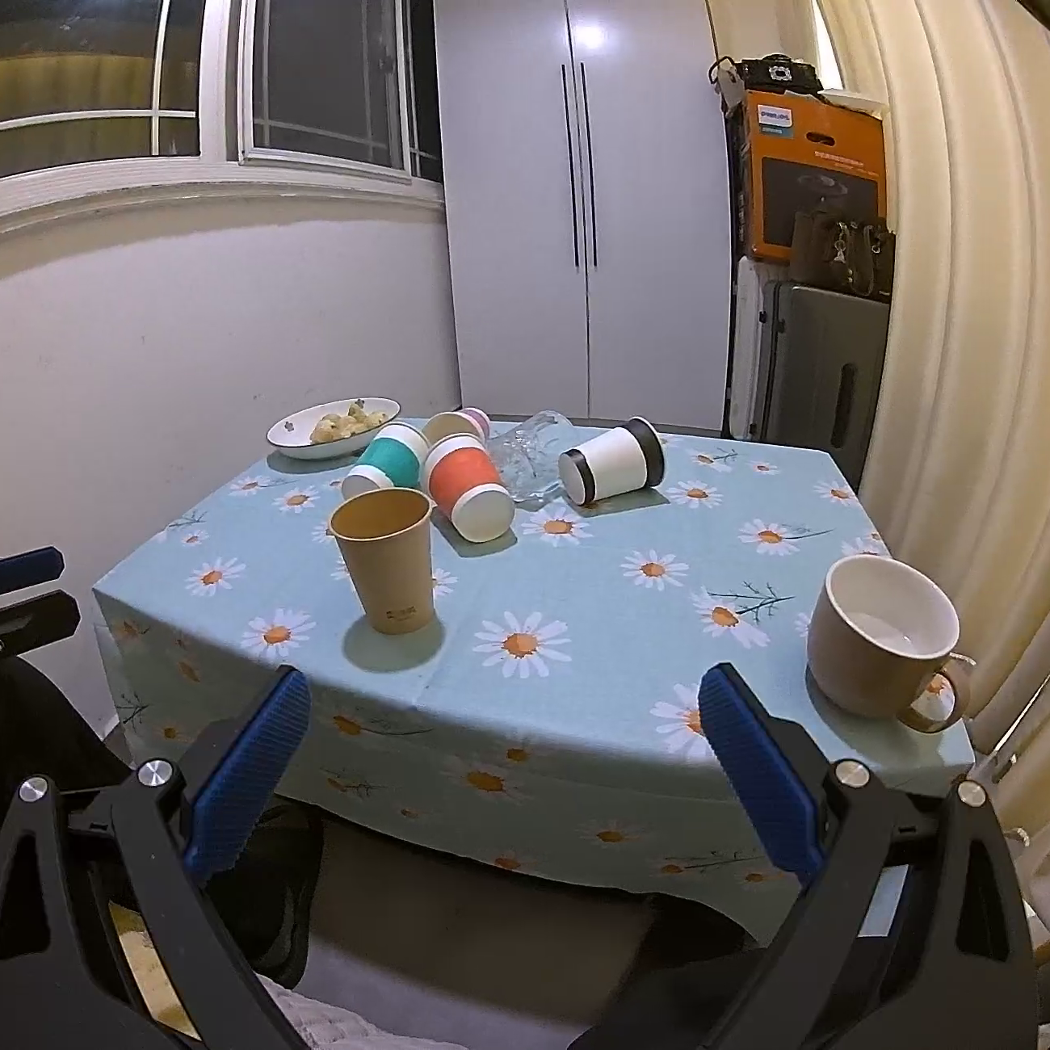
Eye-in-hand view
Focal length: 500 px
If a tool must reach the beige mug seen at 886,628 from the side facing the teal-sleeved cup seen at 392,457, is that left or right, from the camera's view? Left.
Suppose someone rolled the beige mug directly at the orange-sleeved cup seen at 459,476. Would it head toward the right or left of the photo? Left.
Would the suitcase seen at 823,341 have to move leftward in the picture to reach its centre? Yes.
